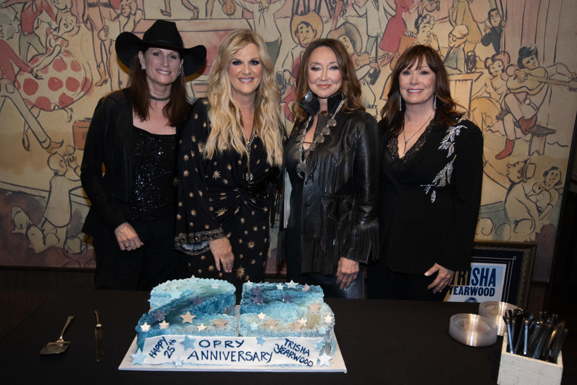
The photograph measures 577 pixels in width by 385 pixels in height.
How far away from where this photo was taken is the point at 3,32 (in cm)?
288

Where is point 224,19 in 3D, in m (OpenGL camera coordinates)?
(-0.44, 1.19, -2.87)

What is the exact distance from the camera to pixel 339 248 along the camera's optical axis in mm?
2053

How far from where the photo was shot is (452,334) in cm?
140

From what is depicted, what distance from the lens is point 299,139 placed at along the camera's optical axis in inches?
84.8

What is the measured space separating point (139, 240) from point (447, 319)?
155 centimetres

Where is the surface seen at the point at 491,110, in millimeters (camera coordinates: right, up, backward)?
(1477, 598, -3039)

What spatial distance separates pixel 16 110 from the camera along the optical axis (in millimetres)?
2973

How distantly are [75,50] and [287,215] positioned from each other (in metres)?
1.96

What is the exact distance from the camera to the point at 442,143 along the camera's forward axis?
2.01 meters

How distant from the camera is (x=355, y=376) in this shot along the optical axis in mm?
1174

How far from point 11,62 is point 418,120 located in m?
2.76

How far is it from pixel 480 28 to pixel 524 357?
2.48 meters

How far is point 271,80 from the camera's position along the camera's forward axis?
2.33 metres

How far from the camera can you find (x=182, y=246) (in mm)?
2172

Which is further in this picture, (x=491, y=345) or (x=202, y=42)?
(x=202, y=42)

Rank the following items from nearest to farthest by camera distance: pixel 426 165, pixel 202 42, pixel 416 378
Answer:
pixel 416 378
pixel 426 165
pixel 202 42

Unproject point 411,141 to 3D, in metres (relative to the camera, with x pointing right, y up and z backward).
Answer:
(0.62, 0.26, -2.11)

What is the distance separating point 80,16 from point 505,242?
3.47m

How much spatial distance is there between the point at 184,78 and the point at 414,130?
1.31 metres

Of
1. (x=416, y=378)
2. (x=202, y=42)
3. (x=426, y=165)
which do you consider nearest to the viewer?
(x=416, y=378)

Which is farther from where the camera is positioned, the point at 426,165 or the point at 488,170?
the point at 488,170

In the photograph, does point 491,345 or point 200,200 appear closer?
point 491,345
